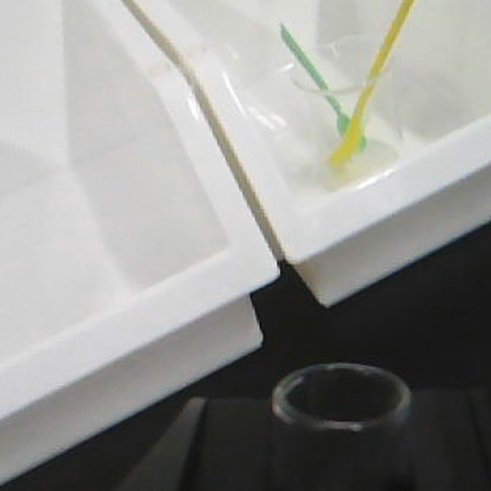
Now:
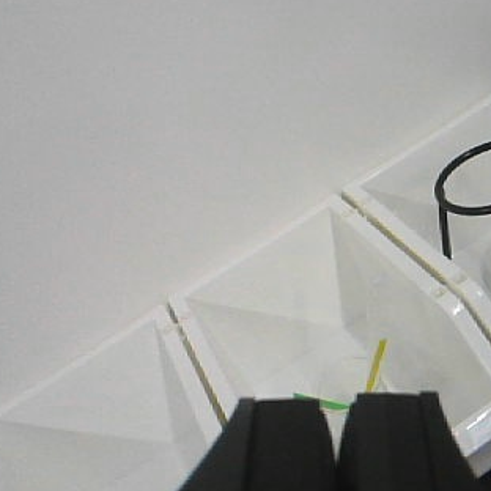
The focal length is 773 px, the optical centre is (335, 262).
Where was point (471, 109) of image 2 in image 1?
out of view
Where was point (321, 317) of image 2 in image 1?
[290, 25]
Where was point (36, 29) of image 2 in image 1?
out of view
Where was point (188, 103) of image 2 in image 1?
out of view
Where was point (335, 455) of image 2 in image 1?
on the gripper
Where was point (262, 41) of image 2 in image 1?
out of view
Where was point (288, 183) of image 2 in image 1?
out of view
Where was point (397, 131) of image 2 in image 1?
out of view
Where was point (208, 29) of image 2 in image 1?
out of view
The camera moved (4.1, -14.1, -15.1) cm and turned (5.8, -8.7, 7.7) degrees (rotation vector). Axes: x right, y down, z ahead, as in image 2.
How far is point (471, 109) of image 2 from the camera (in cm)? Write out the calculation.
Match in image 1: out of view, so can't triangulate
Estimated depth ≈ 63.5 cm
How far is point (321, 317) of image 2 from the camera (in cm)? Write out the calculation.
Match in image 1: (290, 25)
Lens distortion: small
Without the rotation = (290, 25) rotated by (-5.8, 8.7, -7.7) degrees = (382, 108)
Disparity in y = 108 - 317 = -209 px
Pixels from centre = 108 - 262 = -154 px
Depth = (focal length · move down - pixels from centre · move ahead) / disparity = (773 · (-14.1) - (-154) · (-15.1)) / (-209) = (-10899.3 - 2325.4) / (-209) = -13224.7 / (-209) = 63.3 cm
